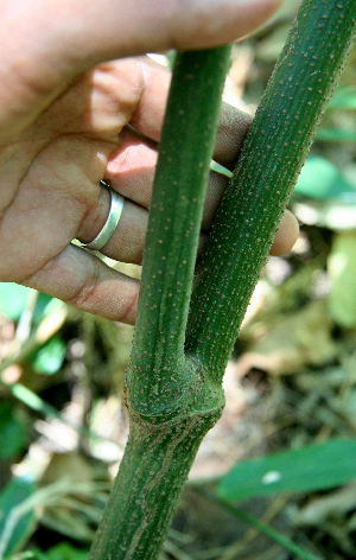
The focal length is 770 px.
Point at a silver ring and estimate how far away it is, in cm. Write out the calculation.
Pixel: (109, 221)
Opposite edges: (97, 249), (118, 192)
Size in pixels = √((118 − 97)² + (249 − 192)²) = 61 px
Real size ≈ 2.1 cm
Distance = focal length × real size / size in pixels = 770 × 2.1 / 61 = 26.5 cm
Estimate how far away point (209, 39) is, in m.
0.175
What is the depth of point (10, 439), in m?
0.358
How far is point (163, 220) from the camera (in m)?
0.187
